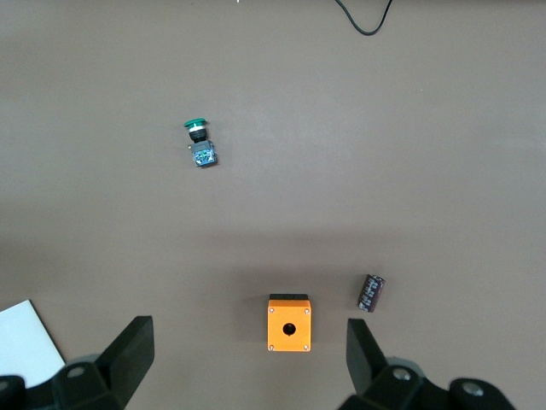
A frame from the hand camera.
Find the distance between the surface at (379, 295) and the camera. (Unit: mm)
579
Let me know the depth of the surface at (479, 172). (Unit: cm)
58.2
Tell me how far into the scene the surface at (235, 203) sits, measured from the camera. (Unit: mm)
597
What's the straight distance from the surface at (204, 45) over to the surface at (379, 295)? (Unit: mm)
534
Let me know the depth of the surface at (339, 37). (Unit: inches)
22.3
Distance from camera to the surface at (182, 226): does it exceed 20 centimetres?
yes
